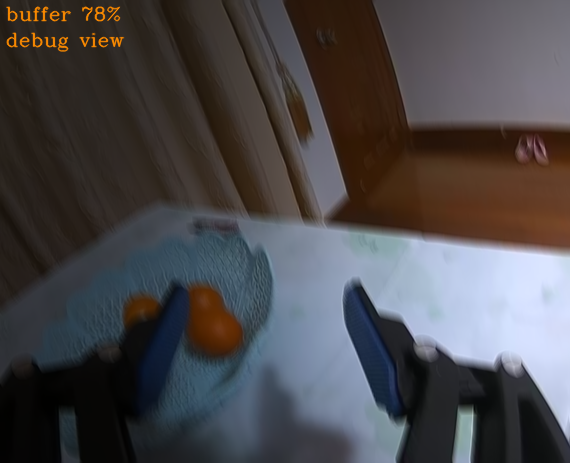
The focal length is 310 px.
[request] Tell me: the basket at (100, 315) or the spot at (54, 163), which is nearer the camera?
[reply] The basket at (100, 315).
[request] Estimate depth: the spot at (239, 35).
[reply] 80.3 cm.
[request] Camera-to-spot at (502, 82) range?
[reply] 150.9 cm.
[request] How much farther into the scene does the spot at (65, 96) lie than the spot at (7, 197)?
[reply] 13.4 cm.
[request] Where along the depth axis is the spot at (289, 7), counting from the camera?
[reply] 115.0 cm.
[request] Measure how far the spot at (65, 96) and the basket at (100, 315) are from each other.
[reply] 64.1 cm.
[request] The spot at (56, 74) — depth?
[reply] 54.8 cm.
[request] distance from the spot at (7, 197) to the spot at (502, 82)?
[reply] 243.3 cm.
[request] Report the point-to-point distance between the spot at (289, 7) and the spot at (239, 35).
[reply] 56.3 cm.
